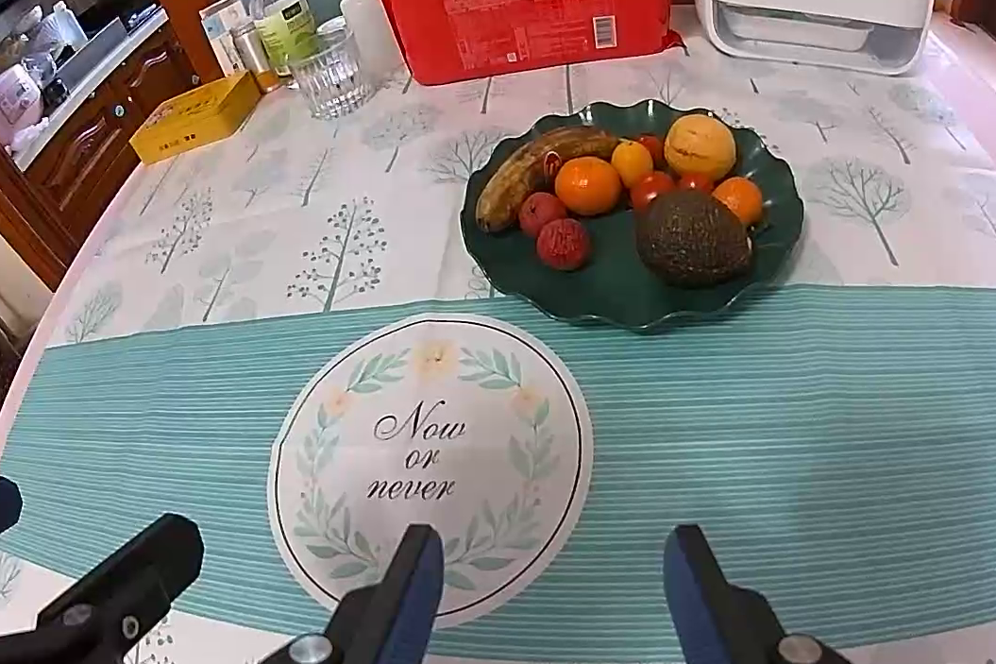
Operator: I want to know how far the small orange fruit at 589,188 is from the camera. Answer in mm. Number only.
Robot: 378
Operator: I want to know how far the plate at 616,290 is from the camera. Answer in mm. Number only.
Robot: 366
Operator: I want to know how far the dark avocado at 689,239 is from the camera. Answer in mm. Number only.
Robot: 320
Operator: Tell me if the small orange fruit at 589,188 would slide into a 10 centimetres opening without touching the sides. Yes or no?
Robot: yes
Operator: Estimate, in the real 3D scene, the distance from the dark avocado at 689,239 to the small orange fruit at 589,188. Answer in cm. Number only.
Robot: 9.5
